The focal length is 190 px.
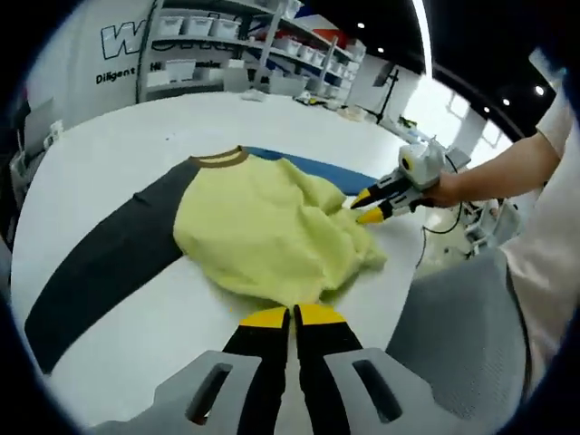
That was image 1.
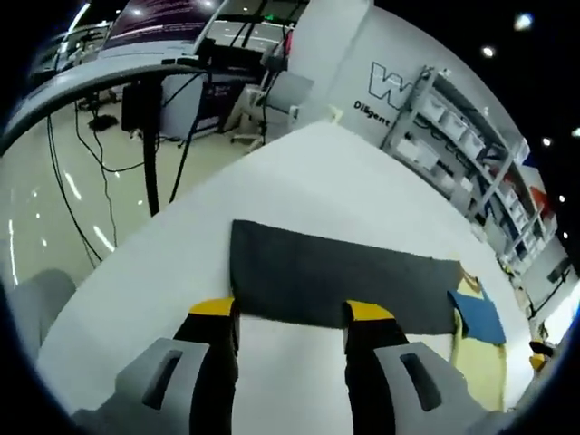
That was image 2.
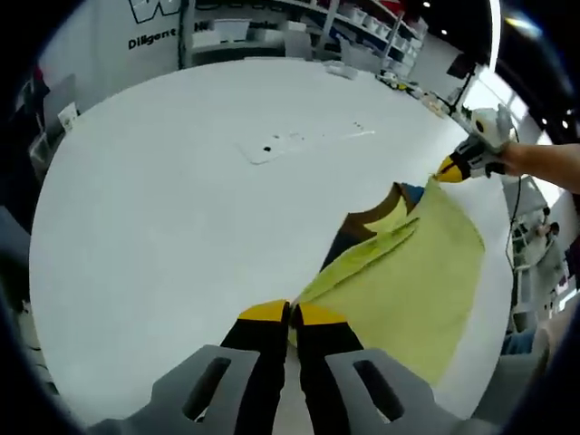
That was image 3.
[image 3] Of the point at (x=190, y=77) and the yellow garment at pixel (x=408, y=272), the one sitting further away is the point at (x=190, y=77).
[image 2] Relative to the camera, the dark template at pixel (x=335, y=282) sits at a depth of 0.17 m.
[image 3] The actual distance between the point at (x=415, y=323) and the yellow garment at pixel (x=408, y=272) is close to 0.06 m.
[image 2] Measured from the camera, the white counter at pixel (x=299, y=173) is 0.31 m away.
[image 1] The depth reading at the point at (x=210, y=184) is 0.30 m.
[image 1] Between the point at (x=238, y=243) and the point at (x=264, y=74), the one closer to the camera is the point at (x=238, y=243).
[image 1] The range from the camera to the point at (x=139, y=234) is 0.19 m.
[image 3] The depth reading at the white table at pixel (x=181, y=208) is 0.18 m.
